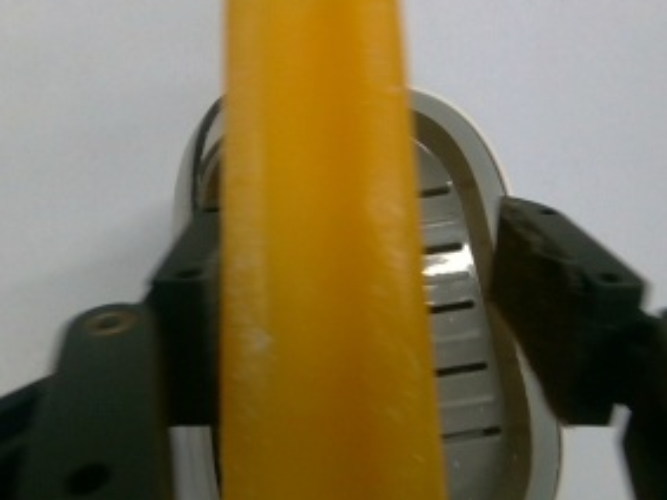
distance camera to the orange handle located at (x=319, y=272) - 3.4 in.
distance camera to the spot at (x=404, y=295) - 3.1 in.
distance camera to the oval metal plate located at (x=456, y=319) - 5.3 in.
